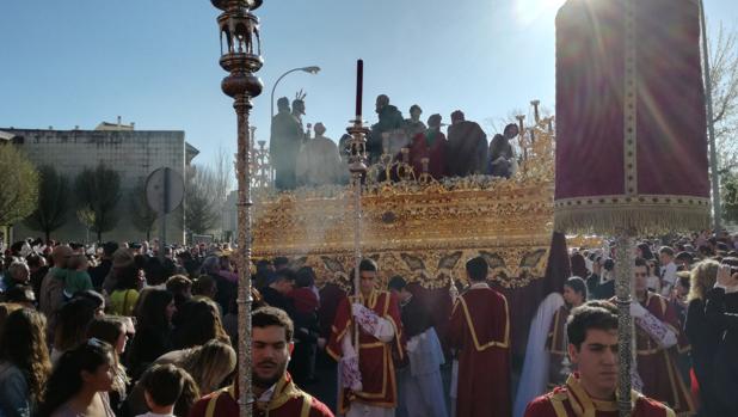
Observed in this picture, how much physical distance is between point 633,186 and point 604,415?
1.03 metres

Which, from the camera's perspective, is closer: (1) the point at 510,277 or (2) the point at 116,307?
(2) the point at 116,307

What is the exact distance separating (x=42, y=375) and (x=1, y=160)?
113 ft

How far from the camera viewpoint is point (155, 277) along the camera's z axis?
26.7ft

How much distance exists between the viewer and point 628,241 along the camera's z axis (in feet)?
9.23

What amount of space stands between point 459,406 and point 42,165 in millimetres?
41841

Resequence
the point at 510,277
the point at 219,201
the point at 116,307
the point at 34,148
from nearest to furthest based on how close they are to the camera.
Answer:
the point at 116,307 < the point at 510,277 < the point at 34,148 < the point at 219,201

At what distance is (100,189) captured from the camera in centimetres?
4175

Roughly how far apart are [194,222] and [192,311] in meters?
45.6

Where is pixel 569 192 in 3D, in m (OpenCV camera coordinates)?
(0.89, -0.07, 2.85)

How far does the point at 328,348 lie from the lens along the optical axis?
268 inches

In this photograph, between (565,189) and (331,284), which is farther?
(331,284)

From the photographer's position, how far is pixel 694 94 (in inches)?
106

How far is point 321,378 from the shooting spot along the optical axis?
10352 mm

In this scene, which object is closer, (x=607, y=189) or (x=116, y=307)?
(x=607, y=189)

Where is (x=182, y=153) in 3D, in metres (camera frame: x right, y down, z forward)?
(-12.25, -3.60, 42.12)

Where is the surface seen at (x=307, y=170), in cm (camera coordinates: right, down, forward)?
(-109, -68, 1141)

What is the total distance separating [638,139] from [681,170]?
236 millimetres

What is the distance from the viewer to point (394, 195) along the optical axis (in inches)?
401

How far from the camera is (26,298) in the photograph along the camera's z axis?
5.35 metres

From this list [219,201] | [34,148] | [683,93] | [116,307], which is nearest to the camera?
[683,93]

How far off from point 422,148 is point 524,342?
140 inches

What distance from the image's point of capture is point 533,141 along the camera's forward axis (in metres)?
9.70
